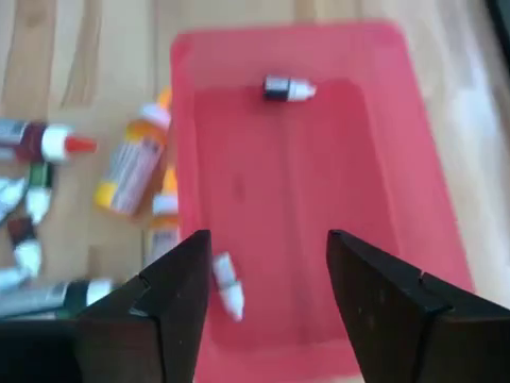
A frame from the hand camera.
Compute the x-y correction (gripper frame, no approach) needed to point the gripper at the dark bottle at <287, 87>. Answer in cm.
The in-plane displacement from the gripper axis to the dark bottle at <287, 87> amounts to 2.8 centimeters to the right and 3.3 centimeters up.

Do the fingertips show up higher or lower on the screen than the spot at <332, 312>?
In the photo, the fingertips appear higher than the spot at <332, 312>.

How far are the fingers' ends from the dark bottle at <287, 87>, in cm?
The fingertips are 23.1 centimeters from the dark bottle at <287, 87>.

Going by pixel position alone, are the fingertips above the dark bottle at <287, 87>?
No.

